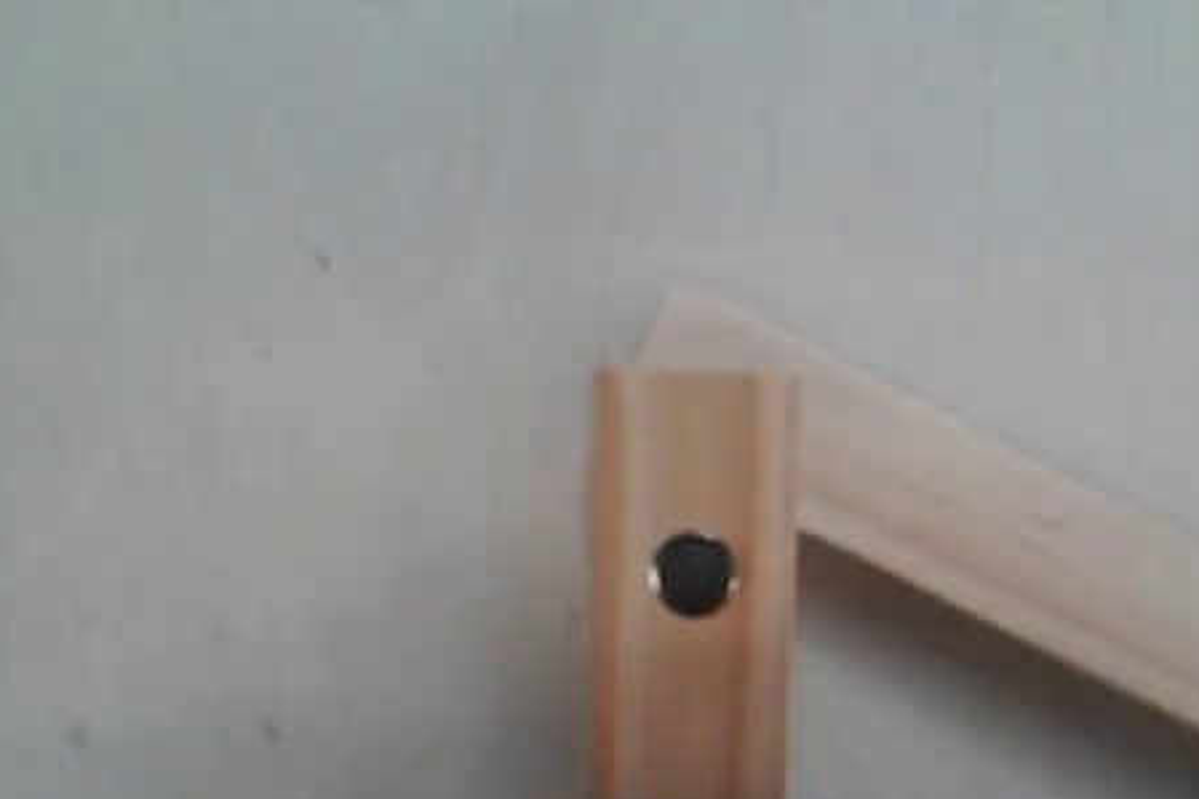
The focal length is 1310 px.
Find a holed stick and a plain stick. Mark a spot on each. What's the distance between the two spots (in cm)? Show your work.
Holed stick: pixel (690, 746), depth ≈ 10.2 cm
Plain stick: pixel (1098, 602), depth ≈ 14.4 cm
Offset across the image ≈ 4.6 cm
Depth offset = 14.4 - 10.2 = 4.2 cm
Distance = sqrt(offset across the image^2 + depth offset^2) = sqrt(4.6^2 + 4.2^2) = 6.2 cm
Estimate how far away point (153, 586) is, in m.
0.134
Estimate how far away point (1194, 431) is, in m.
0.152
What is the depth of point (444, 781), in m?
0.141
